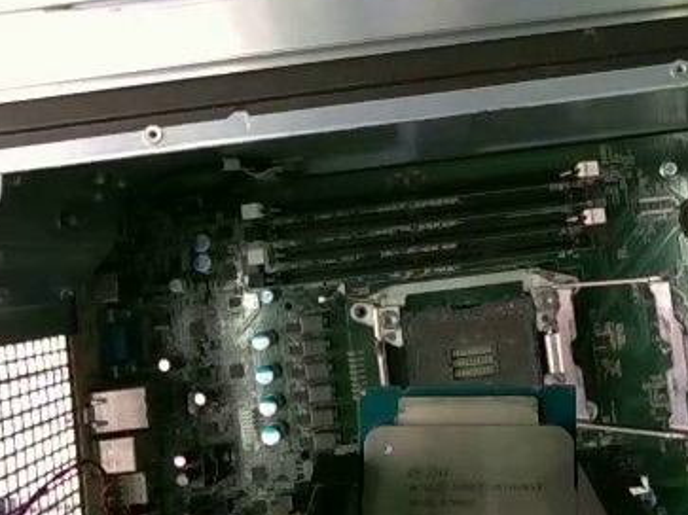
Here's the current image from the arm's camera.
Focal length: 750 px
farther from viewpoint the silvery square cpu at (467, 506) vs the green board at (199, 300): The green board
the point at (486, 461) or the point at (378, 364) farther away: The point at (378, 364)
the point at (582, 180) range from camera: 321 millimeters
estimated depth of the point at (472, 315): 333 millimeters
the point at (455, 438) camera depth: 152 millimeters
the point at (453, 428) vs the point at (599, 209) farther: The point at (599, 209)
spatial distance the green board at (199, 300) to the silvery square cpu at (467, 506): 223 millimeters
